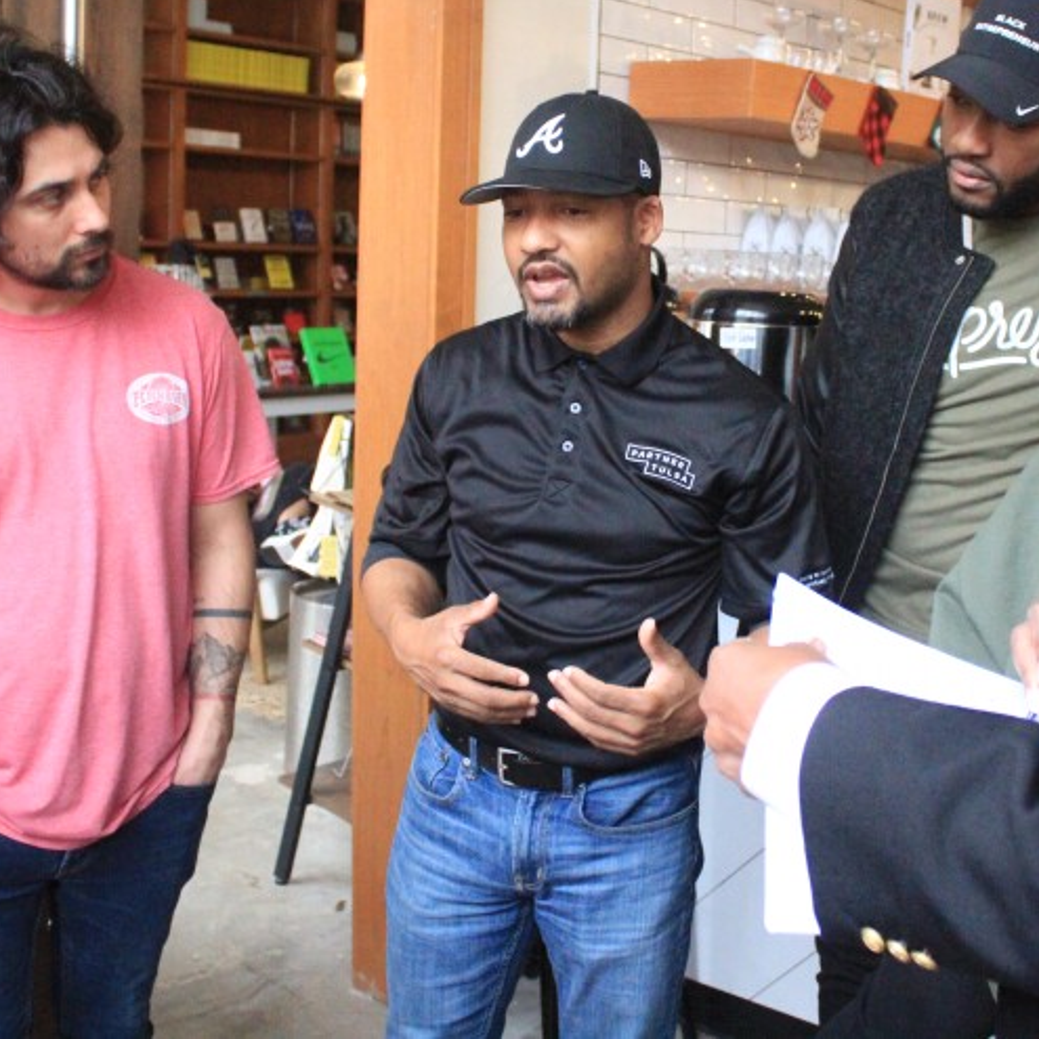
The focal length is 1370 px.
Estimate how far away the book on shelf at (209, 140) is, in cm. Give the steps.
Edges: (184, 136), (242, 142)
Real span ≈ 36.2 cm
Apparent span = √((242 − 184)² + (142 − 136)²) = 58 px
Distance from the camera = focal length × real span / apparent span = 1370 × 36.2 / 58 = 855.1 cm
